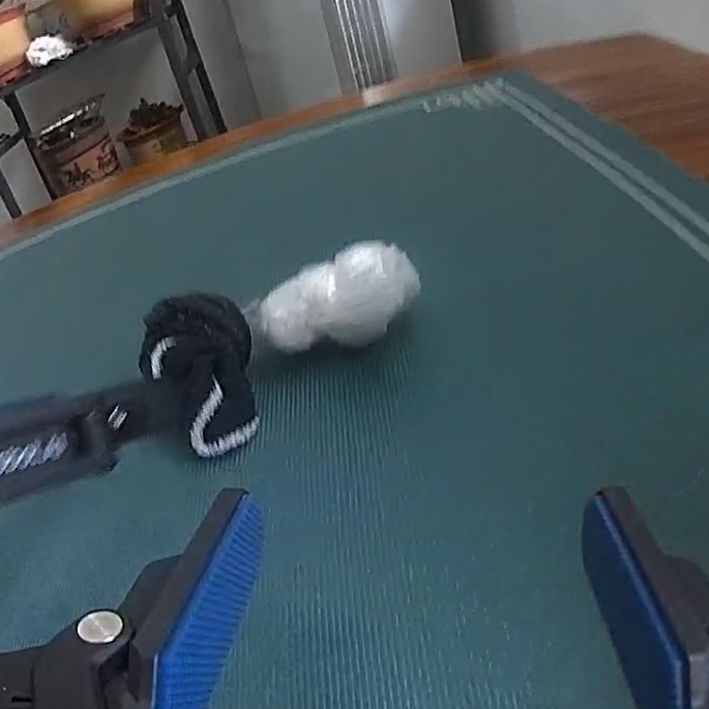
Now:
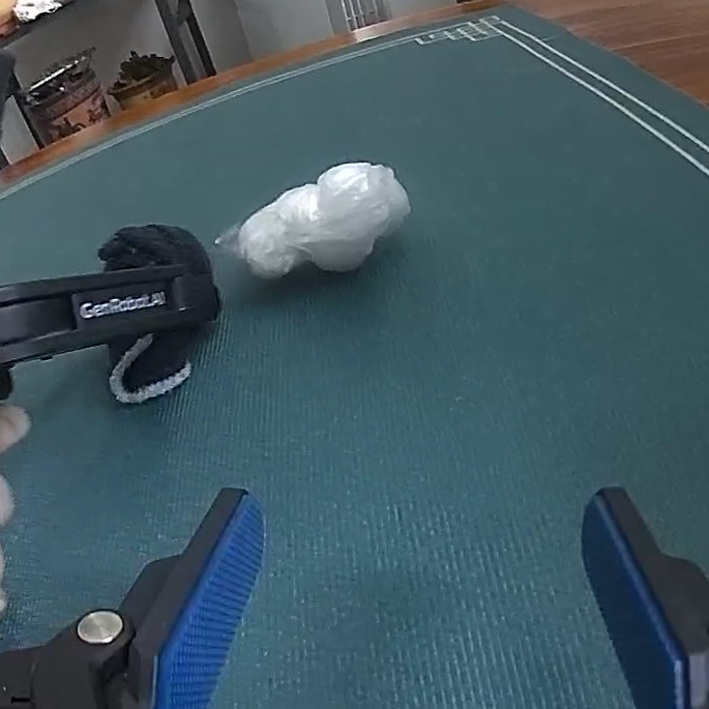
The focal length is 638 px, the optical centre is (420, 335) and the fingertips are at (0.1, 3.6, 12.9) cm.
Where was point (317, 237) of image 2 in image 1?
[336, 318]
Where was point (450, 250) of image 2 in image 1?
[457, 324]
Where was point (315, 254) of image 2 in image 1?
[333, 333]
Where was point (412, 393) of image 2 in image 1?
[422, 464]
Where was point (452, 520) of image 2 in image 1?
[458, 578]
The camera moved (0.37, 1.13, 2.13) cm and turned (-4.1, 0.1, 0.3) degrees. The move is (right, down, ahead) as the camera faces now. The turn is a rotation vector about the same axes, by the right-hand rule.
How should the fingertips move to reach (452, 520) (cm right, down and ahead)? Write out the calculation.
Match in image 1: (458, 578)
Lens distortion: small
Corrected for the turn = (458, 578) rotated by (4.1, -0.1, -0.3) degrees = (457, 527)
Shift in y = 527 - 520 = 7 px, too small to triangulate
Depth: about 17.3 cm
Right of the camera: about 0.9 cm
Down from the camera: about 5.2 cm
From the fingertips = (right, down, depth) - fingertips = (0.9, 5.2, 17.3) - (0.1, 3.6, 12.9) = (0.8, 1.6, 4.4) cm
Between the fingers? no
